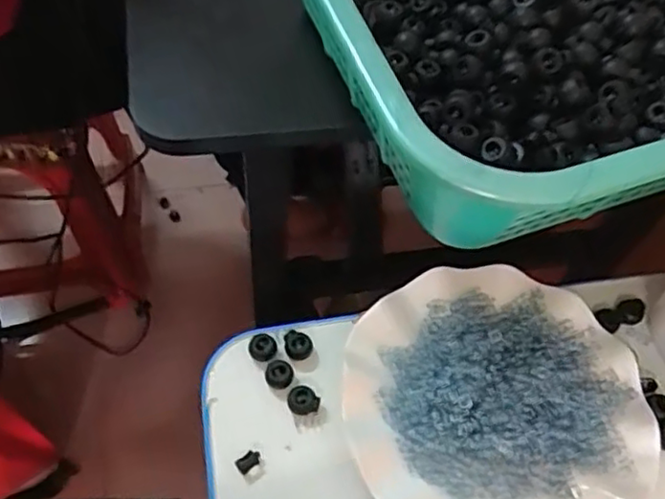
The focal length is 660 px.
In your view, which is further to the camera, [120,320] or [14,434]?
[120,320]

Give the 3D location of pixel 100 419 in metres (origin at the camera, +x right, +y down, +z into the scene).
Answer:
(-0.373, 0.273, 1.066)

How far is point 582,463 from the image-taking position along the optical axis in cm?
38.5

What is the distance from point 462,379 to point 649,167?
0.17m

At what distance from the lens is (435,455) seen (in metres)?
0.38

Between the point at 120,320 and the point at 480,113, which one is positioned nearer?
the point at 480,113

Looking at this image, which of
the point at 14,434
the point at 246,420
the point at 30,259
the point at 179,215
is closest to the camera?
the point at 246,420

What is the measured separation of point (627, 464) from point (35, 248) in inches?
34.72

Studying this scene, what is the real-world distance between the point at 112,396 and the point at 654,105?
3.134ft

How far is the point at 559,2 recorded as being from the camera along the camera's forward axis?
15.21 inches

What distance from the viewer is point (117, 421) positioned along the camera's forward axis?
3.508ft

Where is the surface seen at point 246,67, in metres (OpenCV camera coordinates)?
(-0.058, -0.122, 0.444)

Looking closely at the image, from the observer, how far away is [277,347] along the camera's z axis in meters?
0.43

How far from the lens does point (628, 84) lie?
35.8 cm

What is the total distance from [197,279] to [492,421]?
1.04 meters

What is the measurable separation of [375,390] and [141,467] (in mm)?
767

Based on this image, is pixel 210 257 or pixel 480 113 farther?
pixel 210 257

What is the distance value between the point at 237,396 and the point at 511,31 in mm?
275

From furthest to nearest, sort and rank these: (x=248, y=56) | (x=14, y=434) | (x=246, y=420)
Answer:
(x=14, y=434), (x=248, y=56), (x=246, y=420)

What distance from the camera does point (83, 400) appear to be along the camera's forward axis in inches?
42.54

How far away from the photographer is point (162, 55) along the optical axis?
1.388 ft

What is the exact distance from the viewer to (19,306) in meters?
1.09

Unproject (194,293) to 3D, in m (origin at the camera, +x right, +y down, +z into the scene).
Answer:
(-0.287, 0.092, 1.378)
